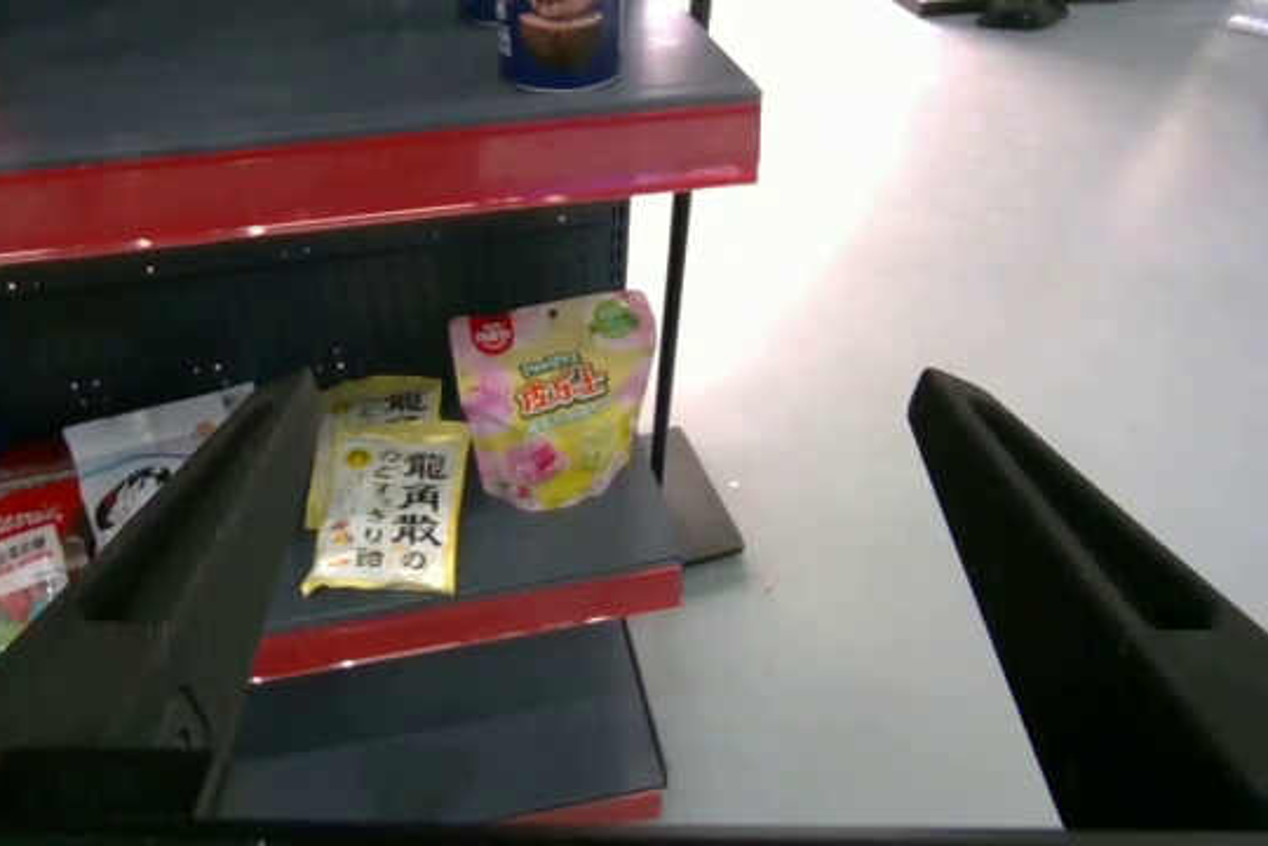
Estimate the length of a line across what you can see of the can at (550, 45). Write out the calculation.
Real size ≈ 6.2 cm
Edges: (498, 45), (621, 45)
Size in the image = 621 - 498 = 123 px
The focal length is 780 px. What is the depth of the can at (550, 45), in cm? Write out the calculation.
Depth = focal length · real size / size in the image = 780 · 6.2 / 123 = 39.3 cm
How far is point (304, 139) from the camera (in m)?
0.36
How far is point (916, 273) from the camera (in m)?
1.98
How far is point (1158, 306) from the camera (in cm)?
194.1
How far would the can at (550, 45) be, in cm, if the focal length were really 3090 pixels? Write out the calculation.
Depth = focal length · real size / size in the image = 3090 · 6.2 / 123 = 155.8 cm
